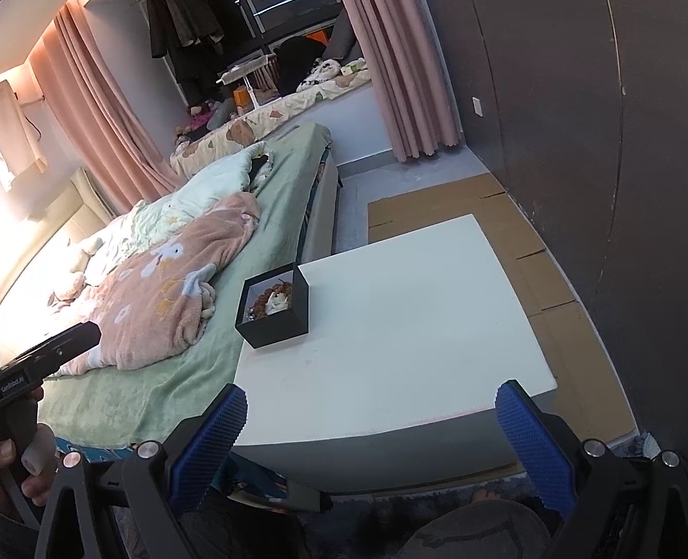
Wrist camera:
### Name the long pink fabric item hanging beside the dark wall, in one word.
Curtain

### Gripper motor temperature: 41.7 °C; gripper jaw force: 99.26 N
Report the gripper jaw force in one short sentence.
The gripper jaw force is 99.26 N.

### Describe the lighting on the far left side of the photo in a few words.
Bright, warm and overexposed

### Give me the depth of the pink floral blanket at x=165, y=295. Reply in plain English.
Seen from the camera, the pink floral blanket at x=165, y=295 lies at a depth of 62.8 centimeters.

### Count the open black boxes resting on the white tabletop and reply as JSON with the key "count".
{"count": 1}

